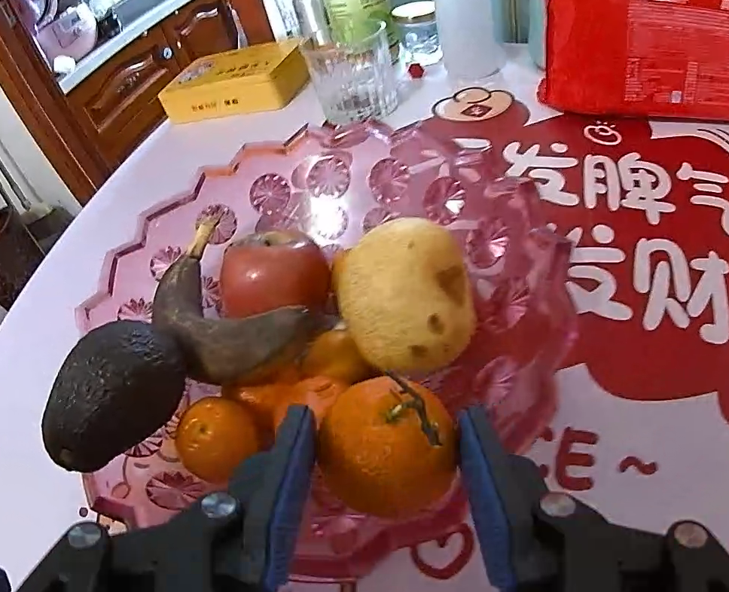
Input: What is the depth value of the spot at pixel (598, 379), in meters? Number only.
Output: 0.222
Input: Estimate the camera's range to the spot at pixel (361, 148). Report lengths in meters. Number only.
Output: 0.294
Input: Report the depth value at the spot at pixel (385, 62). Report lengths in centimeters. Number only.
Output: 39.8
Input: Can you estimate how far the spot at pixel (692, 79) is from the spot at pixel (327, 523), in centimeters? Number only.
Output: 42.6
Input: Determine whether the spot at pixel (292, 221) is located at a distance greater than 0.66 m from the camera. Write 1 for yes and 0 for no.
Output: 0
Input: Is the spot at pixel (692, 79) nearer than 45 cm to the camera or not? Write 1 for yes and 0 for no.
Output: 1
